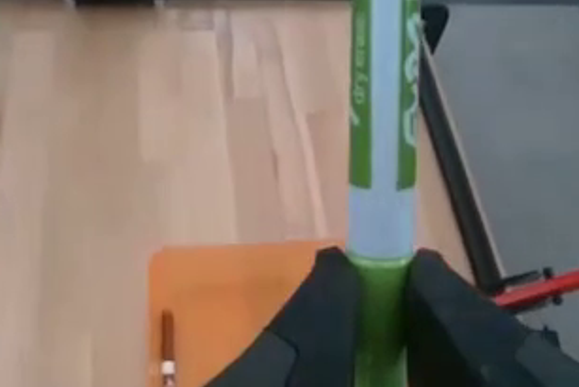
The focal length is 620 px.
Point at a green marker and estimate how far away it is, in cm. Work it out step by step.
Location: (383, 76)
Opposite edges: (349, 168), (415, 170)
Size in the image = √((415 - 349)² + (170 - 168)²) = 66 px
Actual size ≈ 1.1 cm
Distance from the camera = focal length × actual size / size in the image = 620 × 1.1 / 66 = 10.3 cm
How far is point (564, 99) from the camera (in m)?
2.05
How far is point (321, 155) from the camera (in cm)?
69.8
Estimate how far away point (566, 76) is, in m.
2.12
